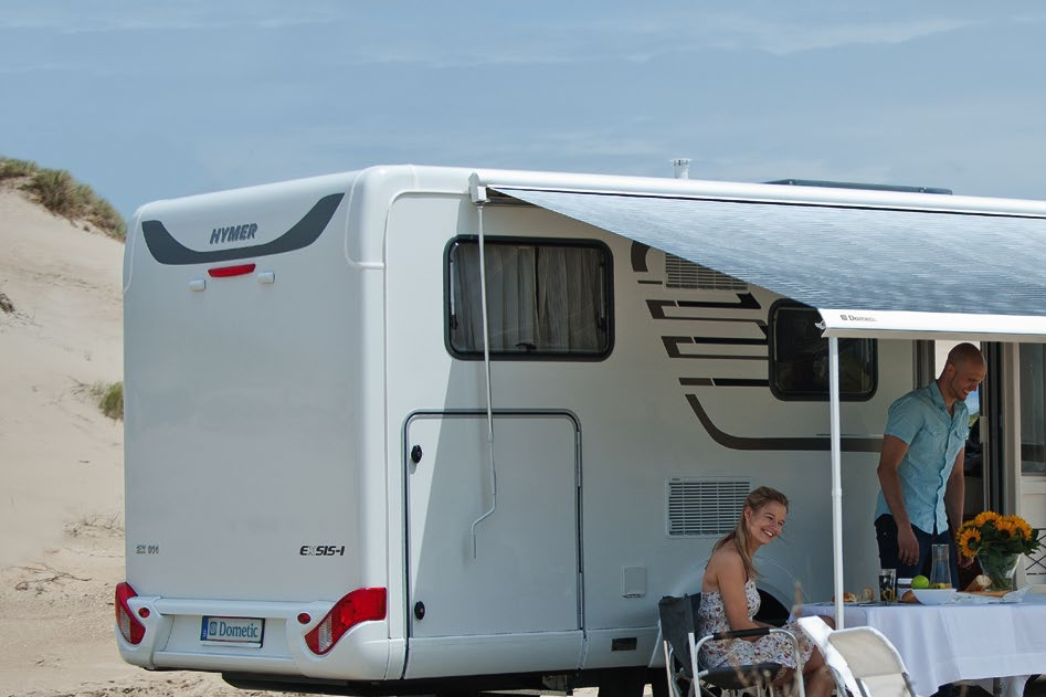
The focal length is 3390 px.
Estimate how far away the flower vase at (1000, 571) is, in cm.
1518.5
